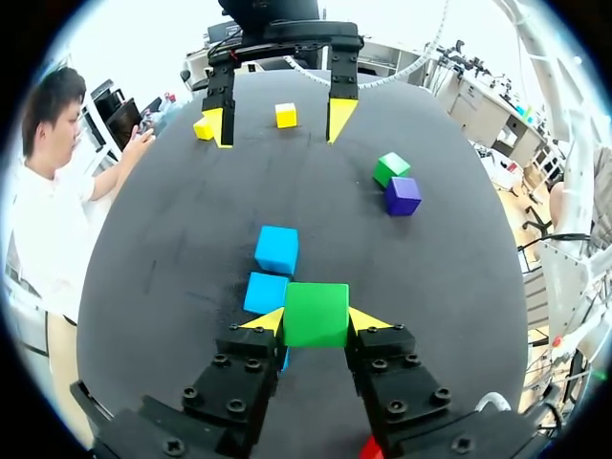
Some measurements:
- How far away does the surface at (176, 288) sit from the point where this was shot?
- 167mm
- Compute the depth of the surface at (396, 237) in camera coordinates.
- 200mm
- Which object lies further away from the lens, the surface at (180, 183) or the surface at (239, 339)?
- The surface at (180, 183)
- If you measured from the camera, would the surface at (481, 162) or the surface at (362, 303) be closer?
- The surface at (362, 303)
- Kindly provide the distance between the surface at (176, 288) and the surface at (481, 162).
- 532mm
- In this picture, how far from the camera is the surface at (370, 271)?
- 183mm
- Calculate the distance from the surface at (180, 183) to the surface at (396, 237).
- 290mm
